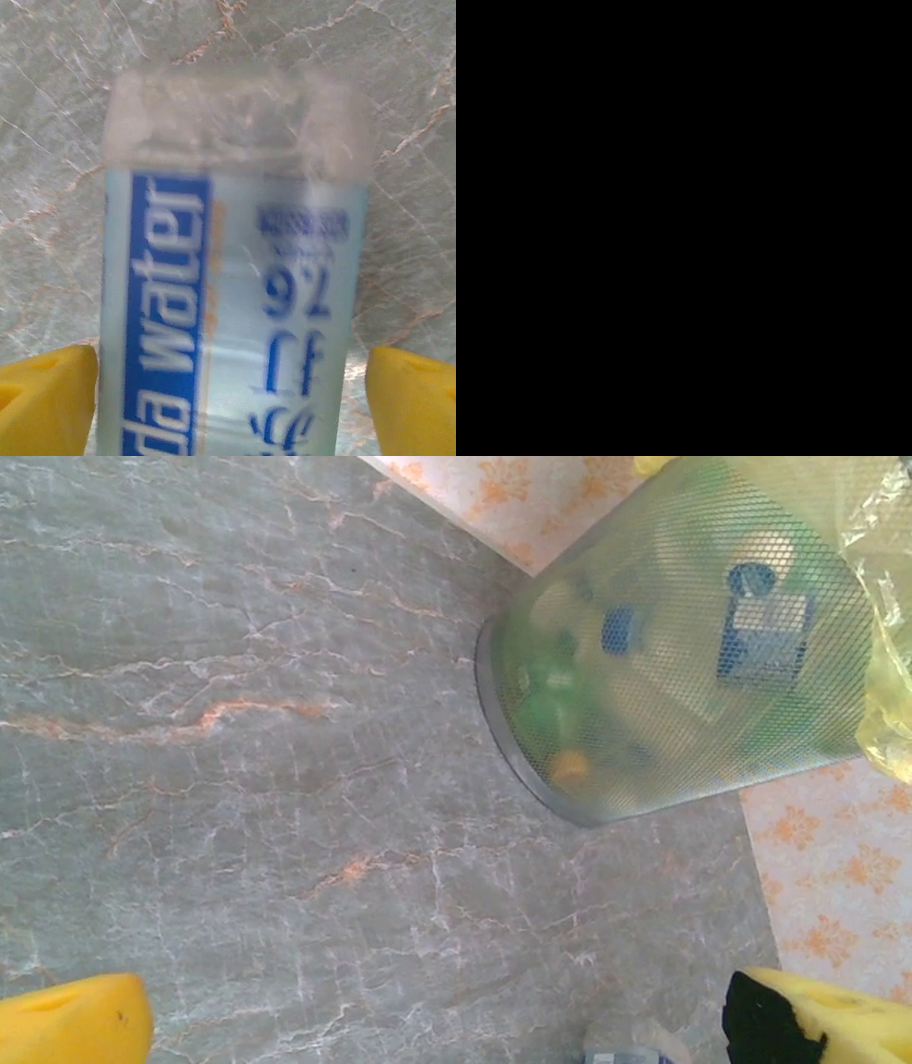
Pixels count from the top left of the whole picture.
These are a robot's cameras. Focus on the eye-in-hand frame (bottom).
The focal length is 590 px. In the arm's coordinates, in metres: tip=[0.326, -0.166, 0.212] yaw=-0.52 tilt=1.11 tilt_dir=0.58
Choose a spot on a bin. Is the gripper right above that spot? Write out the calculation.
Bin: pixel (674, 647)
Going straight down, the gripper lands at: (100, 1052)
Gap right in the image ≈ 0.222 m
Gap up in the image ≈ 0.217 m
Image right, in the arm's axes = (cos(yaw), sin(yaw)) = (cos(-0.52), sin(-0.52)) = (0.868, -0.497)
Image up, in the arm's axes = (-sin(yaw), cos(yaw)) = (0.497, 0.868)
Move = gap right * image right + gap up * image up = 0.222 * (0.868, -0.497) + 0.217 * (0.497, 0.868) = (0.301, 0.078) m
Target = tip + move = (0.326, -0.166) + (0.301, 0.078) = (0.627, -0.088) m
Length of the move = sqrt(0.301^2 + 0.078^2) = 0.311 m
Lined up (within 0.02 m)? 0.311 >= 0.02, so no
